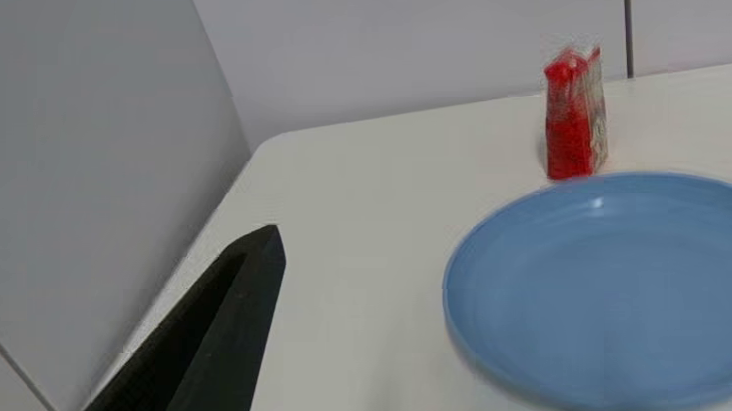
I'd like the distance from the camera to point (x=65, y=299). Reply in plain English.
It's 0.415 m away.
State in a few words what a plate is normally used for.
Holding or serving food
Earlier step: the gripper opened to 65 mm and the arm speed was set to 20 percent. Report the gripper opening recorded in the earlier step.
The gripper opened to 65 mm.
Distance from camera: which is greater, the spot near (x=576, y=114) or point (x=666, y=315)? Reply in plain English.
The spot near (x=576, y=114), by depth.
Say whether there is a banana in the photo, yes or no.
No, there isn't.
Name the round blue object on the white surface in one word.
Plate
